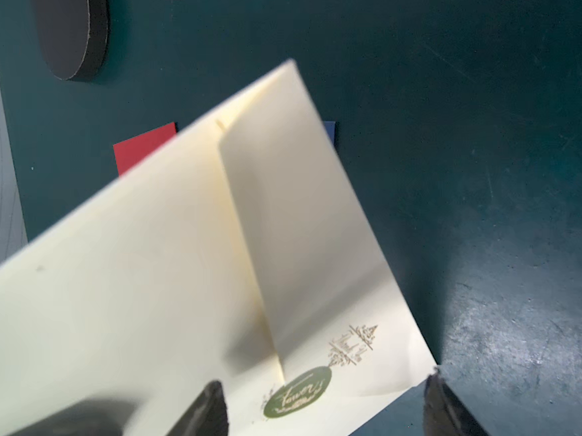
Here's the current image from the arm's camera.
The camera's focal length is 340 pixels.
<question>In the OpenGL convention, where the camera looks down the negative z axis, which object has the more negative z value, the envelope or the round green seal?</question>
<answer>The round green seal.</answer>
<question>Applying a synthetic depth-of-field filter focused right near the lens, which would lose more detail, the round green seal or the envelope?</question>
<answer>The round green seal.</answer>
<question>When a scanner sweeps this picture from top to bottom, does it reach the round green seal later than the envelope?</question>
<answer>Yes.</answer>
